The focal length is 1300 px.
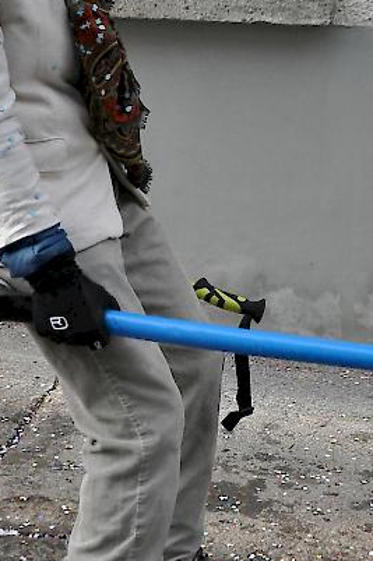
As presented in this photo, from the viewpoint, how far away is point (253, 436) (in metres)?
4.20

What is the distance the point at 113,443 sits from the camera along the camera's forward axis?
2.60 metres

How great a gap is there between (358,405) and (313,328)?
1.32 feet

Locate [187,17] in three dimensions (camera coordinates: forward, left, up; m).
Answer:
(4.43, -0.01, 0.91)

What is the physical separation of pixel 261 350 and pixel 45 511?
4.63 feet

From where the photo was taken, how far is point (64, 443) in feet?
13.3

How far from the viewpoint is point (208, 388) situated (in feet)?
9.71

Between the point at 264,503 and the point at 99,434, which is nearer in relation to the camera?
the point at 99,434

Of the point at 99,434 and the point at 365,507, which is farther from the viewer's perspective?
the point at 365,507

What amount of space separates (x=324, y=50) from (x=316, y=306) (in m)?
0.92

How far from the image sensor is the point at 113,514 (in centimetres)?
263

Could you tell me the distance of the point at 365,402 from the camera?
4.45 metres

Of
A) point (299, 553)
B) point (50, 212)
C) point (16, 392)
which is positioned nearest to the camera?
point (50, 212)

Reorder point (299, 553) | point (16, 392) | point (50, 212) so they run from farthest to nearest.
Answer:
point (16, 392)
point (299, 553)
point (50, 212)

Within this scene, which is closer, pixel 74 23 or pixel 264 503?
pixel 74 23

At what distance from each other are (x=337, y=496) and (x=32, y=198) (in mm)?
1752

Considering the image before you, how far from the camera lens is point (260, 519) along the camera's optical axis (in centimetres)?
368

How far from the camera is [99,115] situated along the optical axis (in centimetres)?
268

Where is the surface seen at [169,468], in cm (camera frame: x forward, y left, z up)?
(264, 3, -38)

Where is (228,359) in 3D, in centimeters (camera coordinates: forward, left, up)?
(473, -15, -28)

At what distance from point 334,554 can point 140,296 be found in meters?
1.09

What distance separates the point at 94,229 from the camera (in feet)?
8.61

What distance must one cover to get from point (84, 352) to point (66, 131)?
455 mm
